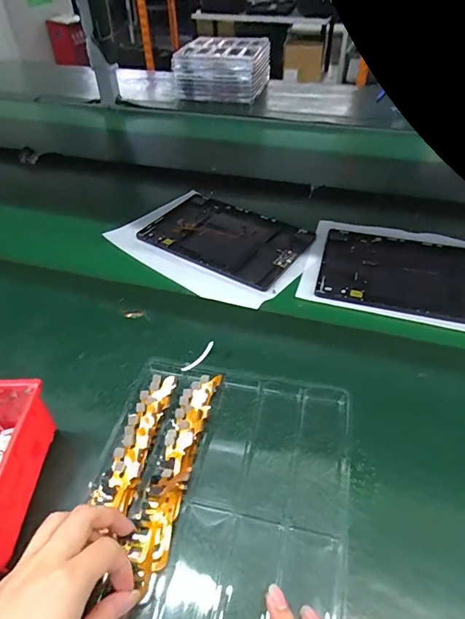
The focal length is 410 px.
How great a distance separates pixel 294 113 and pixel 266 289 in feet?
2.616

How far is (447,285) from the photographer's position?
0.561 m

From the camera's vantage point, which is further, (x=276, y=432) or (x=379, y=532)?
(x=276, y=432)

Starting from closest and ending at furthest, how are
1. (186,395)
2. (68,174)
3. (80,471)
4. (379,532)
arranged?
(379,532)
(80,471)
(186,395)
(68,174)

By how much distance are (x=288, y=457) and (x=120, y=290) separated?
30.1cm

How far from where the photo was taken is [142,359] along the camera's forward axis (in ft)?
1.517

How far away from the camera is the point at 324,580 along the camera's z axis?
0.310m

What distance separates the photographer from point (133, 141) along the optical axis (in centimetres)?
125.6

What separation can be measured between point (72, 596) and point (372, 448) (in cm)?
27.0

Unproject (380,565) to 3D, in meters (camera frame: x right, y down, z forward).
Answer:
(0.116, 0.200, 0.322)

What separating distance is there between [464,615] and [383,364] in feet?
0.724

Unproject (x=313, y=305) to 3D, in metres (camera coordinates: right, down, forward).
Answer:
(0.105, -0.005, 0.534)

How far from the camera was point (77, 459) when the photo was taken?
1.256ft

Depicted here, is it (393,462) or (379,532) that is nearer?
(379,532)

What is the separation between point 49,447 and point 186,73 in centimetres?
120.5

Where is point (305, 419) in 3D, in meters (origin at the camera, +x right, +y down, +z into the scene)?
(0.072, 0.109, 0.409)

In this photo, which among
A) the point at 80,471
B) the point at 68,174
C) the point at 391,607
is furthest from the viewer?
the point at 68,174

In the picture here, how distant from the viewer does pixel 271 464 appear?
1.244 feet

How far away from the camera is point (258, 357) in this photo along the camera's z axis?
18.29 inches

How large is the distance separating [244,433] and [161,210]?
1.463 ft

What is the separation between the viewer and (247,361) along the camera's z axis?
45.8 centimetres

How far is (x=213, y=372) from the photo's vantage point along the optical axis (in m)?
0.447

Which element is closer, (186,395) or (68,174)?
(186,395)
